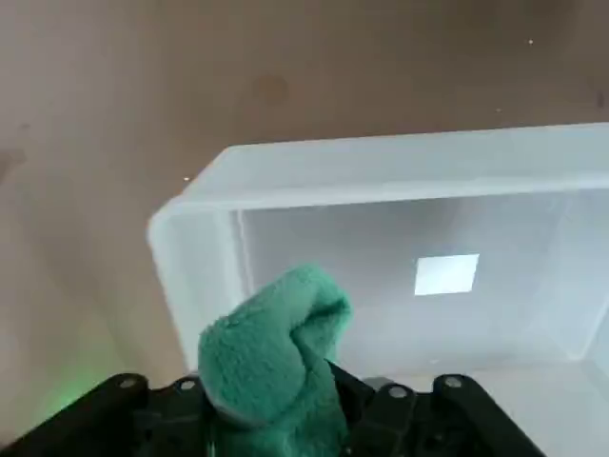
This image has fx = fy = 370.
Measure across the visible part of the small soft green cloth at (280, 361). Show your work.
Physical span ~ 4.0 cm
Edge pixels: (199, 361), (325, 361)
Span in the image = 325 - 199 = 126 px
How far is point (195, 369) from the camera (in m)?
0.170
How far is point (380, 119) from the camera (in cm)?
21.9
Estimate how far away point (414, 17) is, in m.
0.191
